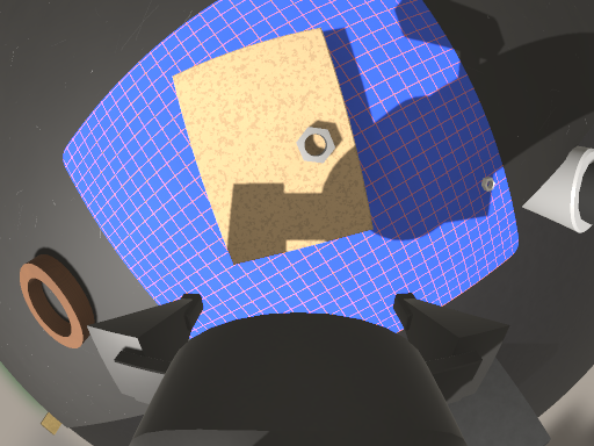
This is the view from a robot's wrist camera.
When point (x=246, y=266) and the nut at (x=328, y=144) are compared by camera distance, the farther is point (x=246, y=266).
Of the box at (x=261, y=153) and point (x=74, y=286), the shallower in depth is the box at (x=261, y=153).
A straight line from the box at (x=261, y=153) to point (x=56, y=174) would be 20.0 cm long.
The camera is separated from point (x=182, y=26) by 12.9 cm.
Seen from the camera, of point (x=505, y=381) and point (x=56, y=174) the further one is point (x=505, y=381).
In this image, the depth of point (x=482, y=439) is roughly 65.0 cm.
